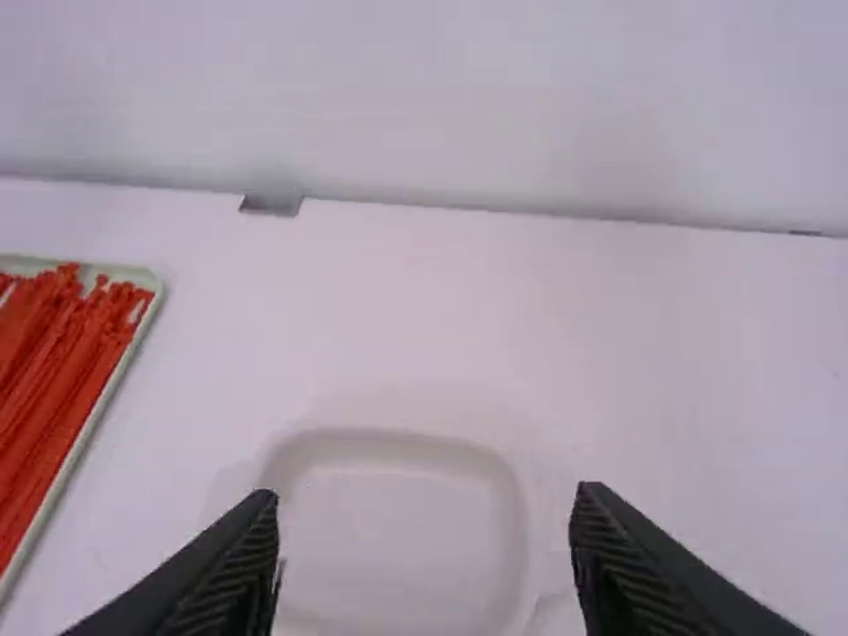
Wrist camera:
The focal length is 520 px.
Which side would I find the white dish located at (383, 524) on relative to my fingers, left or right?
left

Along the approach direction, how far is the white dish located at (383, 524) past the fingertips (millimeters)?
197

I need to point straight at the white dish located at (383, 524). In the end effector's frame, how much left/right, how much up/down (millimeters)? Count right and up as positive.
-31, -213

